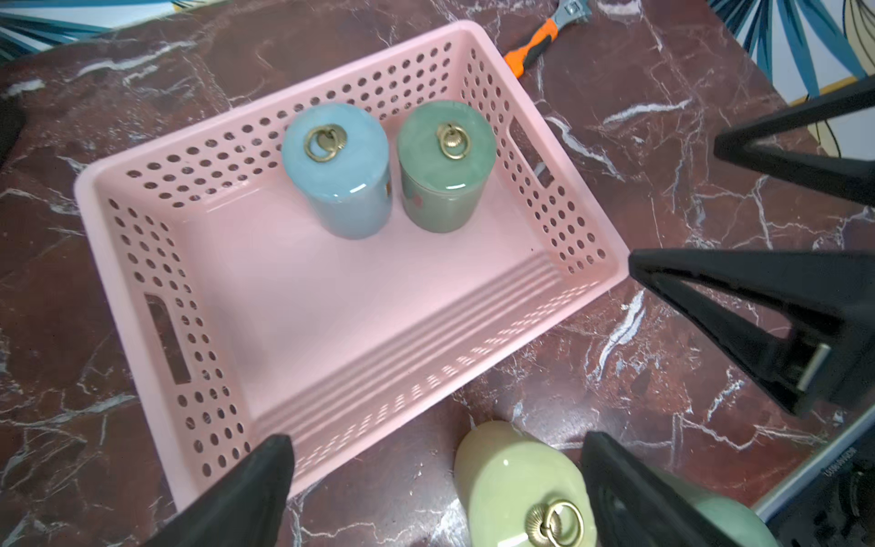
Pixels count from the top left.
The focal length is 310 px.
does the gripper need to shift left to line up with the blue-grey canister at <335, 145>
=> yes
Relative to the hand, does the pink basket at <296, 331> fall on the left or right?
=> Going by the photo, left.
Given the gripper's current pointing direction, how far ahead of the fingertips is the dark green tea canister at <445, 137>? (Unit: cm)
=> Around 18.8 centimeters to go.
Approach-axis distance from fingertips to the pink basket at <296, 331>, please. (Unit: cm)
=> 16.7 centimeters from the fingertips.
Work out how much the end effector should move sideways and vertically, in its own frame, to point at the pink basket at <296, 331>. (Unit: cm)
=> You'd move 12.9 centimeters left and 8.5 centimeters down.
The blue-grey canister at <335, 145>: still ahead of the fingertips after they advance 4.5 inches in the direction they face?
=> yes
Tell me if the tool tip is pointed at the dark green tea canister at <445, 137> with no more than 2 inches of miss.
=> no
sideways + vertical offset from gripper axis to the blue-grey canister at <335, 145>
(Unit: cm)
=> It's 7.3 centimeters left and 6.5 centimeters up.
